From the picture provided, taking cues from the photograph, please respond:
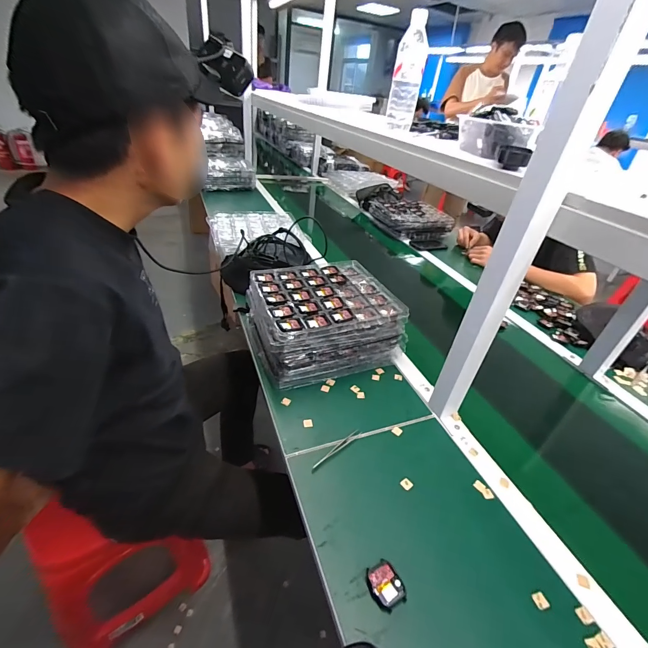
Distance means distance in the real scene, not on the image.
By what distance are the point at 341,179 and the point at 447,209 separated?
0.678 meters

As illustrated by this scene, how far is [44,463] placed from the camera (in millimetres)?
417

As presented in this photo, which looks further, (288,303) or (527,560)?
(288,303)

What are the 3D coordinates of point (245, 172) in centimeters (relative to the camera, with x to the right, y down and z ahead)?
(-40.4, -78.1, 175.0)

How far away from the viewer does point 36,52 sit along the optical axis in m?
0.371

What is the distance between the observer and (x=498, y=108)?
595 millimetres

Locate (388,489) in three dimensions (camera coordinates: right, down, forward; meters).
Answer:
(0.101, 0.259, 0.532)

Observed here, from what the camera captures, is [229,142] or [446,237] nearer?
[446,237]

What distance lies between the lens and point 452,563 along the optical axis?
0.465 metres

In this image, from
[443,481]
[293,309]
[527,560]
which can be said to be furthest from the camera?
[293,309]

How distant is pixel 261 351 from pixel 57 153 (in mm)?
471

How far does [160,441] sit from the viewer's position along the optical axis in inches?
25.74

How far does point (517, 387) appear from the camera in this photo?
859 millimetres

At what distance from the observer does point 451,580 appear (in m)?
0.450

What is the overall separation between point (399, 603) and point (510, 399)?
2.005 ft

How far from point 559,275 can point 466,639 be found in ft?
3.828

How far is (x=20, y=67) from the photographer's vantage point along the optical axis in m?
0.369

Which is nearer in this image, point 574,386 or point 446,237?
point 574,386

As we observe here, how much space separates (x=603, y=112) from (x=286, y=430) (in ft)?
2.003

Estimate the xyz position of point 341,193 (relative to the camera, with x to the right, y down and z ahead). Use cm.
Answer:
(9.6, -73.6, 191.0)

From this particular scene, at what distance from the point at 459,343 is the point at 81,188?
0.583 metres

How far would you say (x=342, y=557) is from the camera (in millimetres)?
453

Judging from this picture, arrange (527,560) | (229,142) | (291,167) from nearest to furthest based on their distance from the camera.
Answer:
(527,560) → (229,142) → (291,167)
